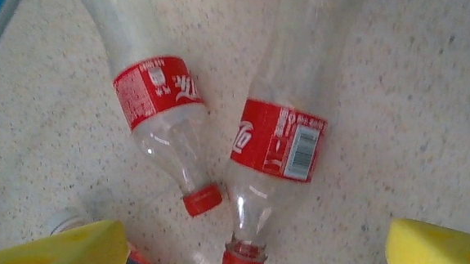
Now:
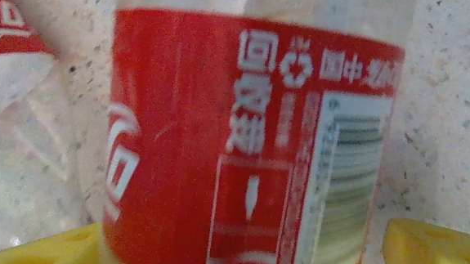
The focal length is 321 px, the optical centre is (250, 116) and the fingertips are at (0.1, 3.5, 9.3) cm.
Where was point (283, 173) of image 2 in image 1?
[286, 142]
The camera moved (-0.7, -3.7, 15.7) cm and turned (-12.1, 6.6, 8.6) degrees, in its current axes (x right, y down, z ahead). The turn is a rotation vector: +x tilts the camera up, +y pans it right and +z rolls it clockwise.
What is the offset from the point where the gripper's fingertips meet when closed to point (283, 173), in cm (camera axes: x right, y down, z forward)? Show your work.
In image 1: (286, 142)
Lens distortion: small
With the camera's turn undone = (286, 142) rotated by (12.1, -6.6, -8.6) degrees = (247, 71)
Shift in y = 71 − 173 = -102 px
Pixels from centre = 71 − 116 = -45 px
Depth = (focal length × move down − pixels from centre × move ahead) ÷ shift = (321 × (-3.7) − (-45) × 15.7) ÷ (-102) = (-1187.7 − (-706.5)) ÷ (-102) = -481.2 ÷ (-102) = 4.7 cm
Right of the camera = (x − centre x) × depth ÷ focal length = (283 − 250) × 4.7 ÷ 321 = 0.5 cm
Down from the camera = (y − centre y) × depth ÷ focal length = (173 − 116) × 4.7 ÷ 321 = 0.8 cm
From the fingertips = (right, down, depth) − fingertips = (0.5, 0.8, 4.7) − (0.1, 3.5, 9.3) = (0.4, -2.7, -4.6) cm
If I closed now, would that point be between the fingertips? no
